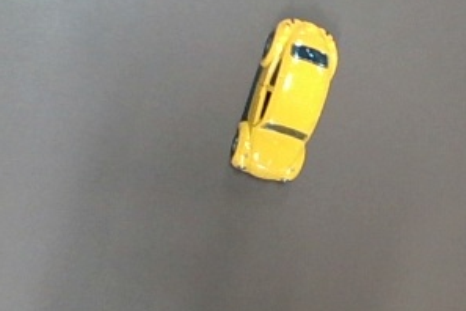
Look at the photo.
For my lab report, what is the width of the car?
Probably around 1.8 in.

